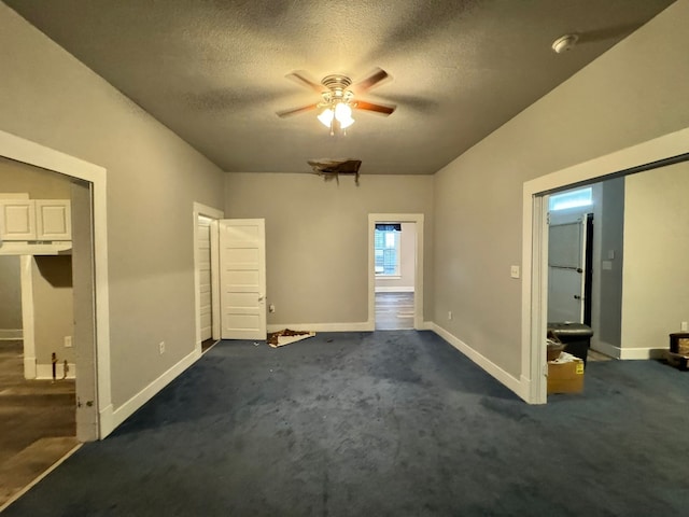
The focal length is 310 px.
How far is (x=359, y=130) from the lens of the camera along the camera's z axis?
3395 mm

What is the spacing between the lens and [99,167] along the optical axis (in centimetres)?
230

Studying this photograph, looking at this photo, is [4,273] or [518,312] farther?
[4,273]

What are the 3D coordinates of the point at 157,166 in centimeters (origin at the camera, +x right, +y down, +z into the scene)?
(-185, -91, 309)

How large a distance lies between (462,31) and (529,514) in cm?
271

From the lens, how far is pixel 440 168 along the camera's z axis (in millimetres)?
4988

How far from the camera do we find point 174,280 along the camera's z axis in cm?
341

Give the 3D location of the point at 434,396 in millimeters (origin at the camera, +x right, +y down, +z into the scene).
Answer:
(863, 1328, 2992)

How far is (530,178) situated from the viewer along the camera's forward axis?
2.82m

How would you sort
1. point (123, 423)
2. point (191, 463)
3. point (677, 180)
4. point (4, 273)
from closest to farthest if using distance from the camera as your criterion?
point (191, 463) < point (123, 423) < point (677, 180) < point (4, 273)

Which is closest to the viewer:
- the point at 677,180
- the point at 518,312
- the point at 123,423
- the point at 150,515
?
the point at 150,515

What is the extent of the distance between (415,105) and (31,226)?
396cm

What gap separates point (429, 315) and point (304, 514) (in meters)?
4.18

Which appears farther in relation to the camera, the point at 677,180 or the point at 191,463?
the point at 677,180

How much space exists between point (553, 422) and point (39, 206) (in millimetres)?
5168

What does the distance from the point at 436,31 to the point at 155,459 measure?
3.25 m

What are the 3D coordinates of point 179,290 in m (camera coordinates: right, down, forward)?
(-1.86, 0.36, 3.51)

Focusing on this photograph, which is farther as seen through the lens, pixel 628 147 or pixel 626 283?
pixel 626 283

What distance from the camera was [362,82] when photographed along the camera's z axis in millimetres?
2127

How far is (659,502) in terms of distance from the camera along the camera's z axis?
68.2 inches

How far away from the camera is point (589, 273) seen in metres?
4.50

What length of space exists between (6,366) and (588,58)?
650 cm

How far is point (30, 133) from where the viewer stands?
1765 millimetres
